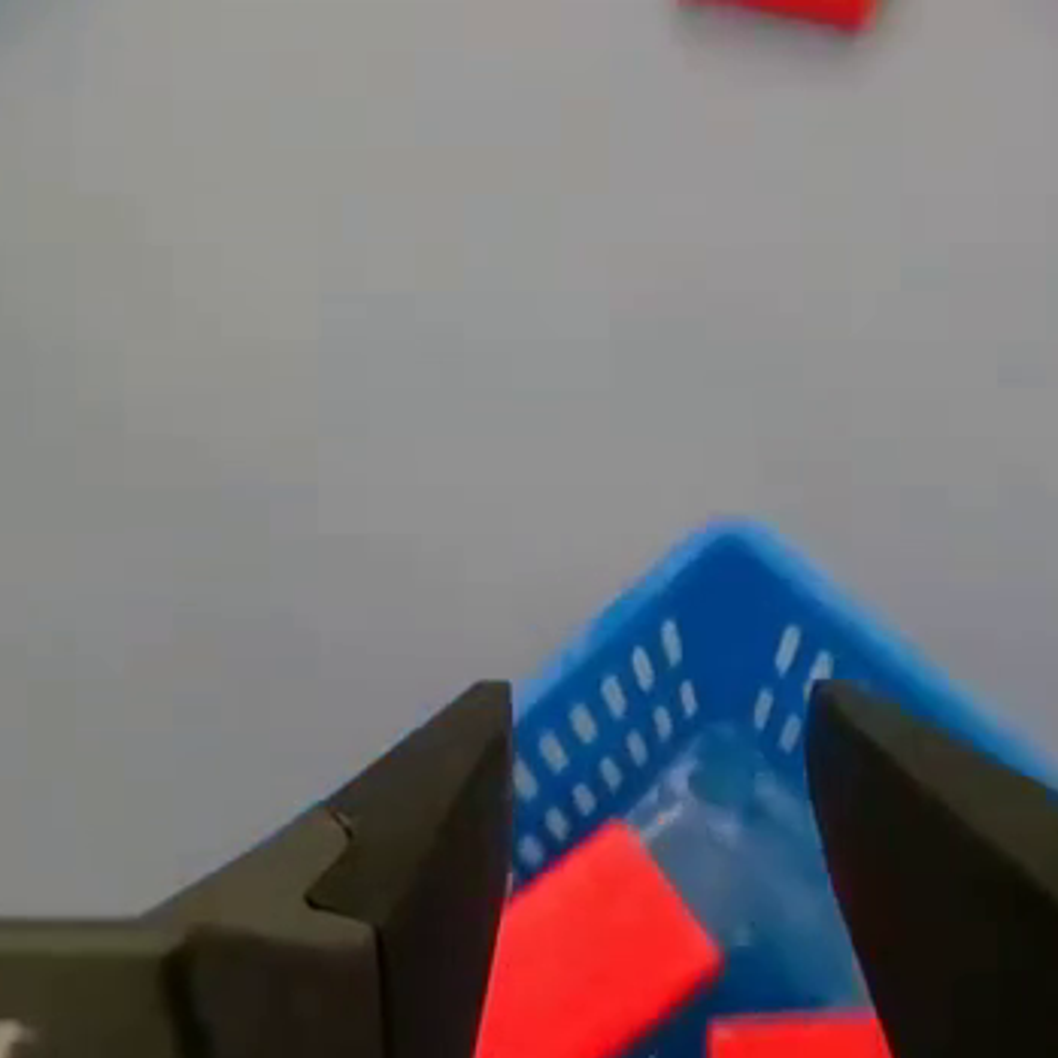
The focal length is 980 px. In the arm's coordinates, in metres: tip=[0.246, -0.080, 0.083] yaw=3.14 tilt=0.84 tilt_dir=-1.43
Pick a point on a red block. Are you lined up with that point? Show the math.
Red block: at (604, 950)
Spot straight below the gripper: (690, 853)
Gap right in the picture ≈ -0.013 m
Gap up in the picture ≈ -0.020 m
Picture right, in the arm's axes = (cos(yaw), sin(yaw)) = (cos(3.14), sin(3.14)) = (-1.000, 0.002)
Picture up, in the arm's axes = (-sin(yaw), cos(yaw)) = (-0.002, -1.000)
Move = gap right · picture right + gap up · picture up = -0.013 · (-1.000, 0.002) + (-0.020) · (-0.002, -1.000) = (0.013, 0.020) m
Goal = tip + move = (0.246, -0.080) + (0.013, 0.020) = (0.259, -0.060) m
Length of the move = √(0.013² + 0.020²) = 0.024 m
Lined up (within 0.02 m)? 0.024 ≥ 0.02, so no
